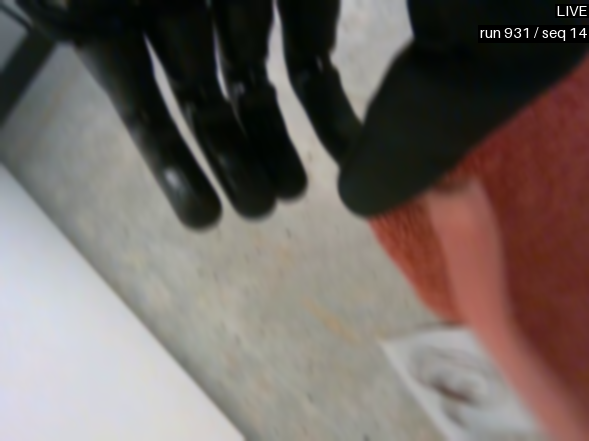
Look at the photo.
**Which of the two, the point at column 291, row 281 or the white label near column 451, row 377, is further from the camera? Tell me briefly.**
The point at column 291, row 281, it's more distant.

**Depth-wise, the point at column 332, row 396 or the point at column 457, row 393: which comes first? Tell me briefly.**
The closer one is the point at column 457, row 393.

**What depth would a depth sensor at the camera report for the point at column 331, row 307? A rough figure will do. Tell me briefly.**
About 0.53 metres.

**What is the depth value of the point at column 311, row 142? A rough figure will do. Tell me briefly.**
Approximately 0.53 metres.

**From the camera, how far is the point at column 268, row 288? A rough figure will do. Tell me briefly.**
0.57 metres or so.

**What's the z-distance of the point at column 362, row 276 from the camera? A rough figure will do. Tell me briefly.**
0.52 metres from the camera.

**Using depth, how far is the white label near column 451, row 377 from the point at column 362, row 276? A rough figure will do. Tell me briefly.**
Close to 0.17 metres.

